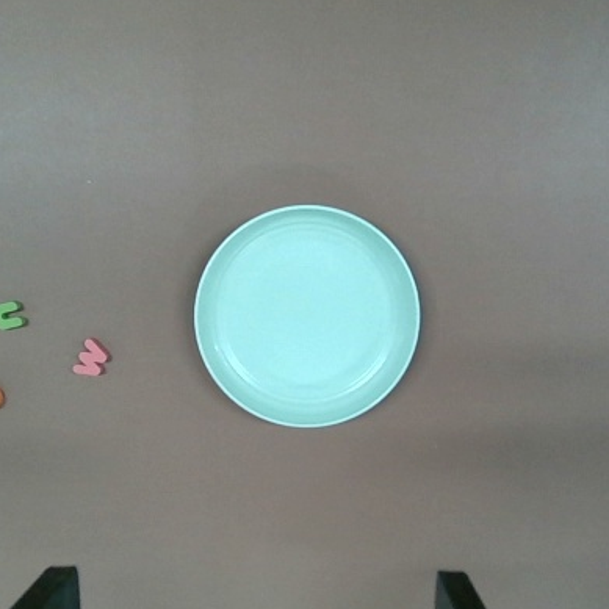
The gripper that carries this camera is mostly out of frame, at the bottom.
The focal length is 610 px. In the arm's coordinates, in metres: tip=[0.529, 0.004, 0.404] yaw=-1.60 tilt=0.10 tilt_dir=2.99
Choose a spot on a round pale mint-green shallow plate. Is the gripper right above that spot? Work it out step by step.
Round pale mint-green shallow plate: pixel (307, 307)
Going straight down, the gripper lands at: (292, 334)
Error right in the image ≈ 0.014 m
Error up in the image ≈ 0.025 m
Image right, in the arm's axes = (cos(yaw), sin(yaw)) = (cos(-1.60), sin(-1.60)) = (-0.029, -1.000)
Image up, in the arm's axes = (-sin(yaw), cos(yaw)) = (1.000, -0.029)
Move = error right × image right + error up × image up = 0.014 × (-0.029, -1.000) + 0.025 × (1.000, -0.029) = (0.025, -0.015) m
Target = tip + move = (0.529, 0.004) + (0.025, -0.015) = (0.554, -0.011) m
Length of the move = √(0.025² + (-0.015)²) = 0.029 m
Lined up (within 0.02 m)? 0.029 ≥ 0.02, so no
